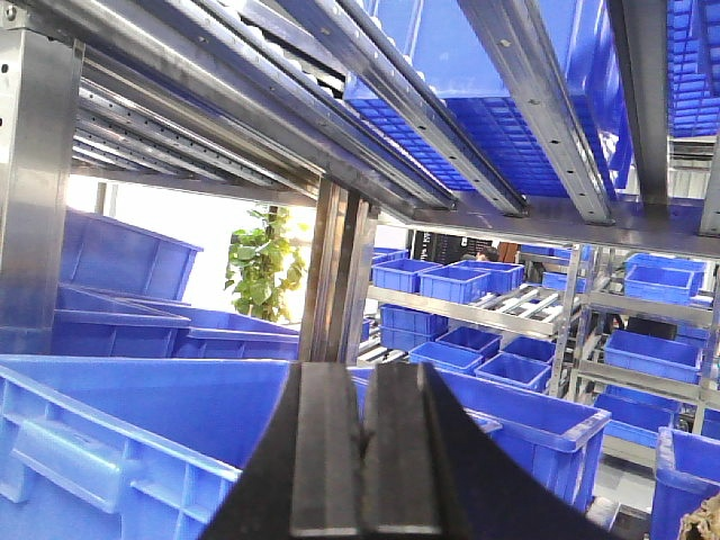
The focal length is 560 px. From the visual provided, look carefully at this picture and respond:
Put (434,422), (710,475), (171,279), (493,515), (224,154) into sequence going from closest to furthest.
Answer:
(493,515), (434,422), (710,475), (224,154), (171,279)

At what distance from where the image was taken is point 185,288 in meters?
1.387

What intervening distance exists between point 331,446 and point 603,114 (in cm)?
66.0

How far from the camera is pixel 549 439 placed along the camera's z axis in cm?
62.7

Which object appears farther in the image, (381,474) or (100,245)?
(100,245)

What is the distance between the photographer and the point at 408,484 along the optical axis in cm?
7.9

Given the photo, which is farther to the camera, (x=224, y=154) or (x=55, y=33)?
(x=224, y=154)

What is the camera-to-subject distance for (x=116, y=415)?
1.806ft

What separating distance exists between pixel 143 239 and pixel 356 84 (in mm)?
829

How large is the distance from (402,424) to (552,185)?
86.5 centimetres

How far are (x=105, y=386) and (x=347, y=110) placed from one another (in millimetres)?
434

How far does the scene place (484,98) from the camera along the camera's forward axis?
2.049ft

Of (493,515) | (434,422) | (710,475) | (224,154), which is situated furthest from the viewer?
(224,154)

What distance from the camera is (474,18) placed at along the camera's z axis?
399 mm

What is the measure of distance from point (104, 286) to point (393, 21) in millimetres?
957

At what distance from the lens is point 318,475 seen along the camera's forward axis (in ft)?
0.264

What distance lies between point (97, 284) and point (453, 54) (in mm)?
1013

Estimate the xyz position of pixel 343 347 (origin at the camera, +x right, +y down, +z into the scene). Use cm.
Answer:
(-2.6, 17.5, 100.8)

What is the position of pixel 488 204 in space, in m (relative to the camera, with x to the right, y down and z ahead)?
(0.236, -0.083, 1.007)

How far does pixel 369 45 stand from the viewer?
499 millimetres

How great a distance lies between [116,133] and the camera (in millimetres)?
1094

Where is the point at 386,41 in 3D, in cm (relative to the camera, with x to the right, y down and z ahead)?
(2.6, -19.1, 51.2)
